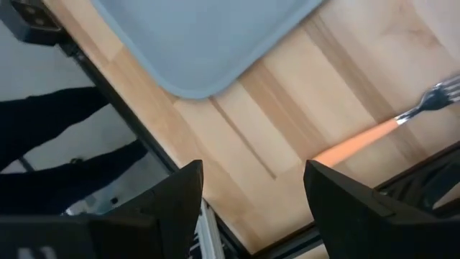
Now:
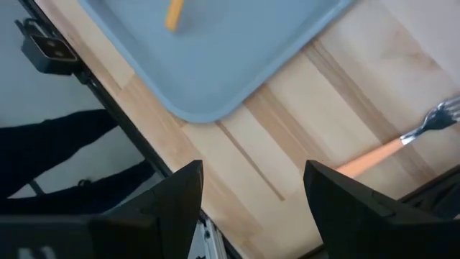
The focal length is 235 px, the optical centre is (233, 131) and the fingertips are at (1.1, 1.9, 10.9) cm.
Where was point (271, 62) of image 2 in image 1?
[267, 36]
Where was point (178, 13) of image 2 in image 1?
out of view
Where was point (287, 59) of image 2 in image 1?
[284, 34]
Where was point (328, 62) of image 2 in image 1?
[326, 39]
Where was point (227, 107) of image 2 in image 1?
[220, 83]
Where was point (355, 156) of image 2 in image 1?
[350, 135]
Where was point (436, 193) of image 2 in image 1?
[427, 173]
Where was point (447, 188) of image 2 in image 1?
[438, 168]
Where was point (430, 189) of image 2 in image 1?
[421, 169]
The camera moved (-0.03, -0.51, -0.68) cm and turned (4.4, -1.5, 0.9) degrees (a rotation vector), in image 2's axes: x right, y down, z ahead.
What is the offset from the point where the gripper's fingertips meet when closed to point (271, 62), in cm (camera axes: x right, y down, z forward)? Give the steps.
Match in image 1: (267, 36)
Lens distortion: small
Without the rotation = (267, 36) rotated by (-4.4, 1.5, -0.9) degrees = (271, 56)
Disparity in y = 56 - 62 = -6 px, too small to triangulate
Estimated depth: about 25.8 cm
Right of the camera = (x - centre x) * depth / focal length = (271 - 233) * 25.8 / 235 = 4.2 cm
Down from the camera = (y - centre y) * depth / focal length = (62 - 131) * 25.8 / 235 = -7.6 cm
From the fingertips = (right, down, depth) - fingertips = (4.2, -7.6, 25.8) - (1.1, 1.9, 10.9) = (3.1, -9.5, 14.9) cm
If I closed now, would that point be between the fingertips? no
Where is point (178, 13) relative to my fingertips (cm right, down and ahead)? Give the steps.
Match in image 1: out of view, so can't triangulate
Estimated depth: about 28.4 cm
Right of the camera = (x - centre x) * depth / focal length = (178 - 233) * 28.4 / 235 = -6.6 cm
Down from the camera = (y - centre y) * depth / focal length = (13 - 131) * 28.4 / 235 = -14.3 cm
From the fingertips = (right, down, depth) - fingertips = (-6.6, -14.3, 28.4) - (1.1, 1.9, 10.9) = (-7.7, -16.2, 17.5) cm
If I closed now, would that point be between the fingertips? no
